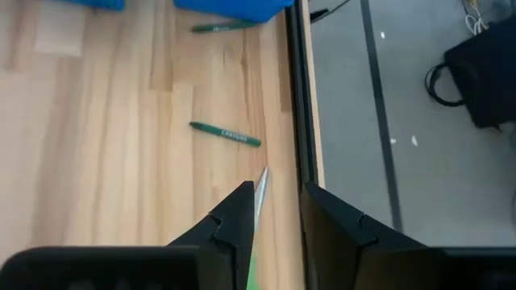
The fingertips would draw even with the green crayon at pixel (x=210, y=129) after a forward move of 8 inches.
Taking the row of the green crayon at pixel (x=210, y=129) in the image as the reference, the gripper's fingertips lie below it.
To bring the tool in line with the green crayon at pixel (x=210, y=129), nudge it left.
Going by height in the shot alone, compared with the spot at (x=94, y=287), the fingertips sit higher.
